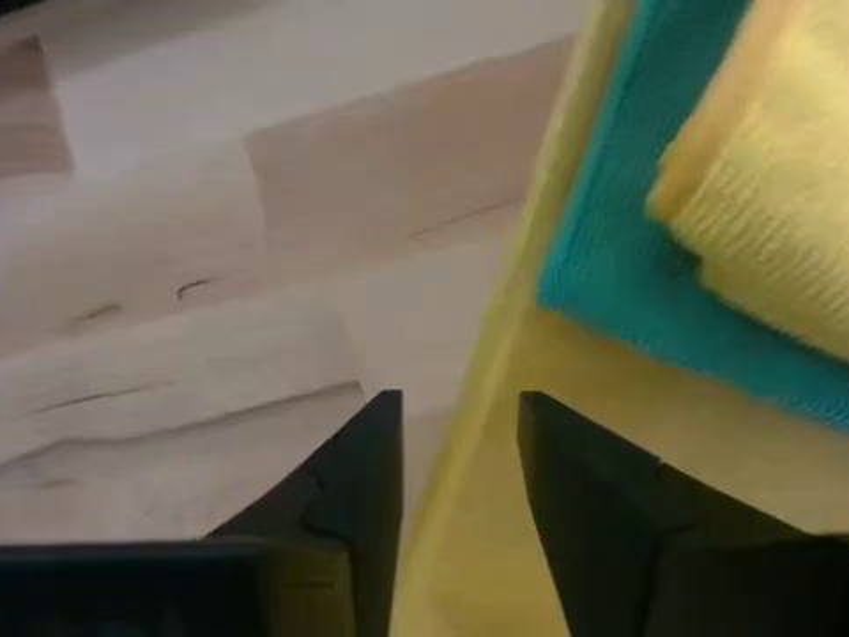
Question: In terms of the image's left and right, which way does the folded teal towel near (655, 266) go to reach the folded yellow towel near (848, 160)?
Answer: right

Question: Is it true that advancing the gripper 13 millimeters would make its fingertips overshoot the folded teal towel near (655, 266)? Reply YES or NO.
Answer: NO

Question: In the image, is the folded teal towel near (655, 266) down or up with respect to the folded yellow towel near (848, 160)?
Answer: down

